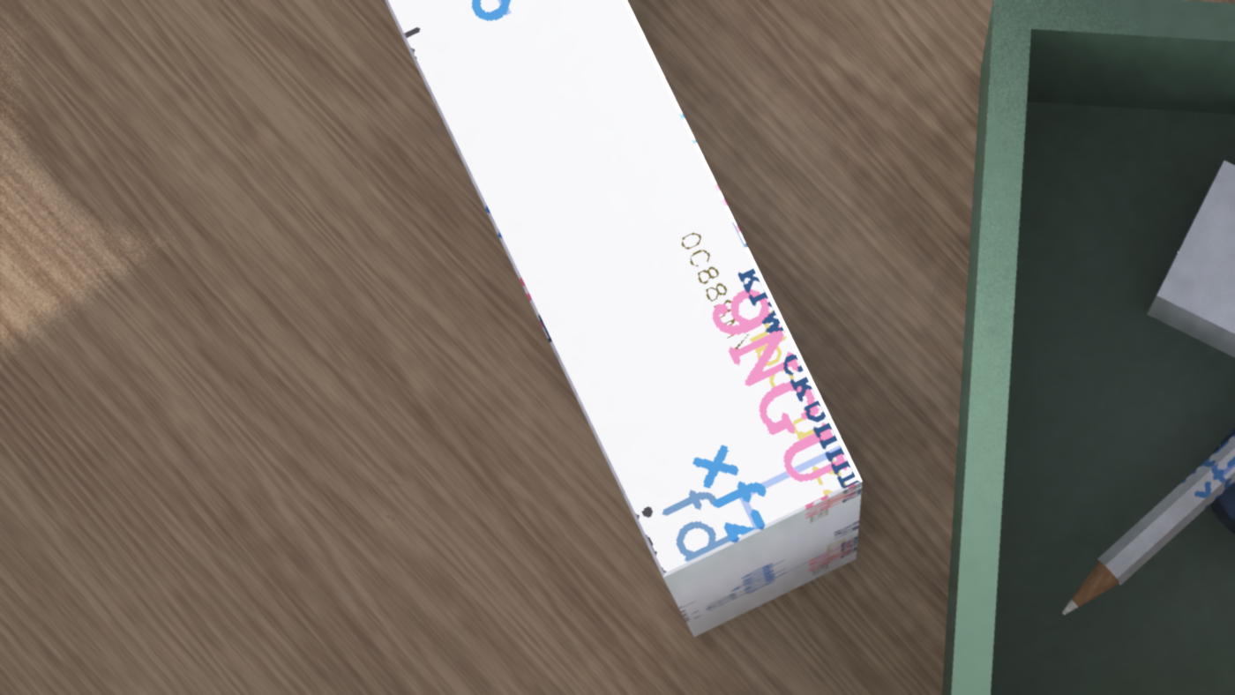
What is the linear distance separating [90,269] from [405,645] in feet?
0.48

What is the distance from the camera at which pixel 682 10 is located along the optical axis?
141.1 centimetres

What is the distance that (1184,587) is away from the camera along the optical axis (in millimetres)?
1382

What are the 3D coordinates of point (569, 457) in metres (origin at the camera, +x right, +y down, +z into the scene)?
(-0.014, 0.033, 1.397)

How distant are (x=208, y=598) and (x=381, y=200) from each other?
0.13 meters

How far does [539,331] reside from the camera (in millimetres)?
1402

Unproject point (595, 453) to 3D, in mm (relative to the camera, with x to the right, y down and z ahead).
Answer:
(-6, 32, 1397)

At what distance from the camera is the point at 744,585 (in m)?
1.28

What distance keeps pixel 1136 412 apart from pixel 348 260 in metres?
0.24

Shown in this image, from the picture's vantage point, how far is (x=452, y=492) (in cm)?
139.8

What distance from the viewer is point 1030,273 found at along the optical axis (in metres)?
1.39

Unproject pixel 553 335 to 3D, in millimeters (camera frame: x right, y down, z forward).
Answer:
(-15, -3, 1137)

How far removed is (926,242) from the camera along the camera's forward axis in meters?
1.40

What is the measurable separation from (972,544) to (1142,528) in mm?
96

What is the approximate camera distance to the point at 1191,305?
134.7 centimetres

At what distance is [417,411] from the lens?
140.1 cm

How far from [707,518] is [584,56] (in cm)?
11.6

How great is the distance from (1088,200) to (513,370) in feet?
0.58
